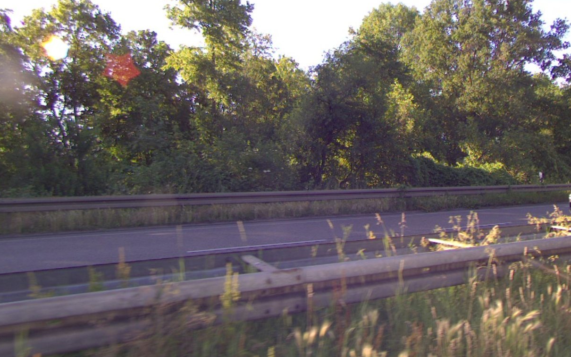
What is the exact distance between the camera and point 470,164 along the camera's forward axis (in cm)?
2354

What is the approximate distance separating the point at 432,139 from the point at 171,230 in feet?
91.7

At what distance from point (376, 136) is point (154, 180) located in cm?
979

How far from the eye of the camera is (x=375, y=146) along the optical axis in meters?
20.3

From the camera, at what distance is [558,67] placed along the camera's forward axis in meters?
37.7

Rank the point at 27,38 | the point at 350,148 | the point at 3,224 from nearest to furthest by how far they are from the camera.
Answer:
the point at 3,224 → the point at 350,148 → the point at 27,38

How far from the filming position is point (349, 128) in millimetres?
20500

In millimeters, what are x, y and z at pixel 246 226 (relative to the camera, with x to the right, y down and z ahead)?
(-934, 1133, 11580)

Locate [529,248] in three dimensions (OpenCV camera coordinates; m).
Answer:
(2.32, 0.64, 4.30)

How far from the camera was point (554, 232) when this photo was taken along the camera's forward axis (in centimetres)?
529

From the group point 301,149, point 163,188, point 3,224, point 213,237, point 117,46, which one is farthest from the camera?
point 117,46

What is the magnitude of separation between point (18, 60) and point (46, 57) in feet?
17.7

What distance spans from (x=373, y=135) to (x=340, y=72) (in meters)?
3.29

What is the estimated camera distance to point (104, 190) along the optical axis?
43.4 feet

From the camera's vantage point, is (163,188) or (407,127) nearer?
(163,188)

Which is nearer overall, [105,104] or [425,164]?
[425,164]

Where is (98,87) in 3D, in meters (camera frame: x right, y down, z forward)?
(-16.31, -7.69, 41.70)

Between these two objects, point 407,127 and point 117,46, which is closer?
point 407,127

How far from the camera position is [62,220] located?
11.4m

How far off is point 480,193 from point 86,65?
40.3 meters

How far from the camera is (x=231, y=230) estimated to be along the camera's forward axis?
35.4ft

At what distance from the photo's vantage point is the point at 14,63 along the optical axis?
1988 inches

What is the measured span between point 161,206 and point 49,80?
47809 millimetres
